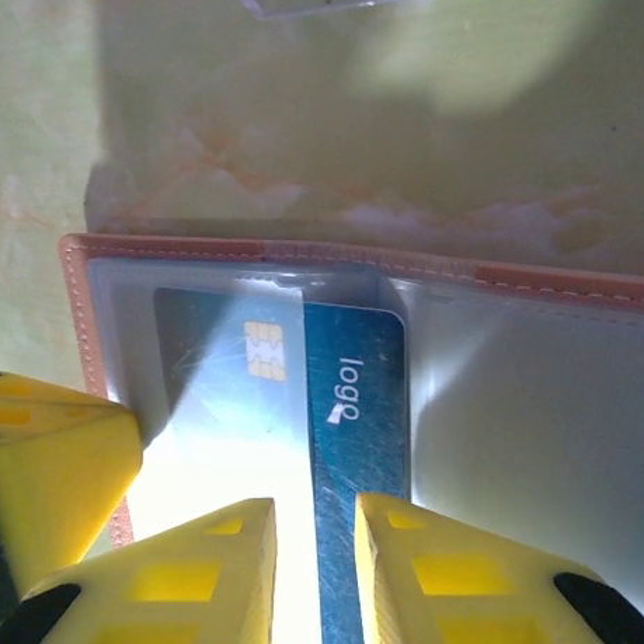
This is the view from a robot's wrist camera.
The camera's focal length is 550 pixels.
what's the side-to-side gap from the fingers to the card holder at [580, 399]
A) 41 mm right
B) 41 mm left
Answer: A)
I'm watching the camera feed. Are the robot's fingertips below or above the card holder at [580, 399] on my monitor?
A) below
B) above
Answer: A)
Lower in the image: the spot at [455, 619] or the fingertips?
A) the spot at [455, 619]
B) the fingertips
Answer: A)
